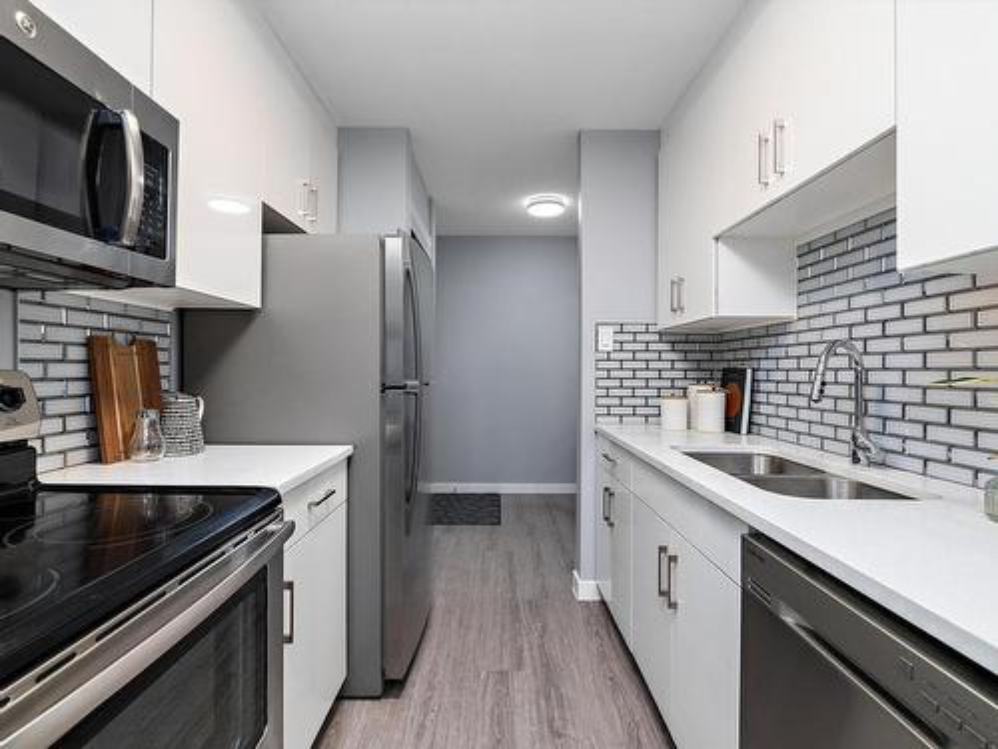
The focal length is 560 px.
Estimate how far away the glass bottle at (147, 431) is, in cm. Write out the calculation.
Opposite edges: (147, 408), (147, 460)
Real size ≈ 14.8 cm
Apparent size = 460 - 408 = 52 px
Distance = focal length · real size / apparent size = 560 · 14.8 / 52 = 159.4 cm
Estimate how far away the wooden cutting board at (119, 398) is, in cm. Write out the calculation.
Opposite edges: (112, 334), (124, 460)
Real size ≈ 35.7 cm
Apparent size = √((124 - 112)² + (460 - 334)²) = 127 px
Distance = focal length · real size / apparent size = 560 · 35.7 / 127 = 157.4 cm
